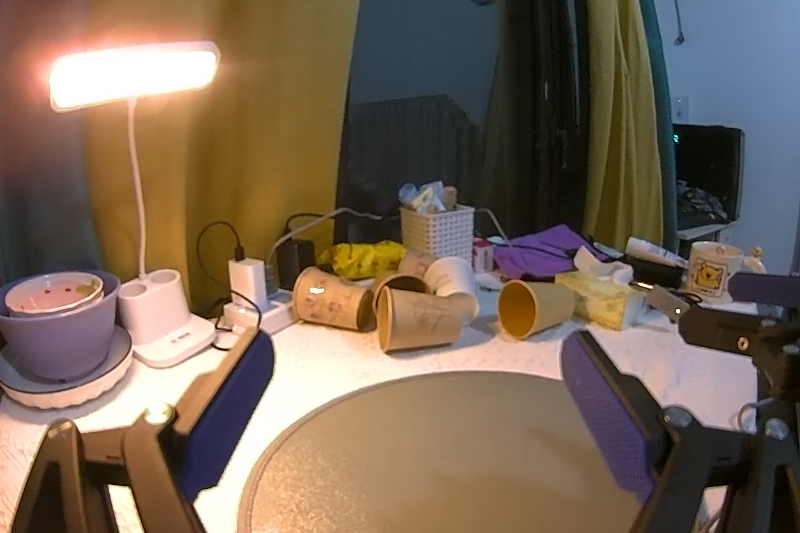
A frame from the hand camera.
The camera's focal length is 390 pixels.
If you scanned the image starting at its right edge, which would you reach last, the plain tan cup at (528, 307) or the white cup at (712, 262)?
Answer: the plain tan cup
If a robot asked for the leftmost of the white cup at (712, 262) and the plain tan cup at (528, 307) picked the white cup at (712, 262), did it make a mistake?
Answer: yes
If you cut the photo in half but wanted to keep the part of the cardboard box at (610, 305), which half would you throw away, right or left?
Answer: left
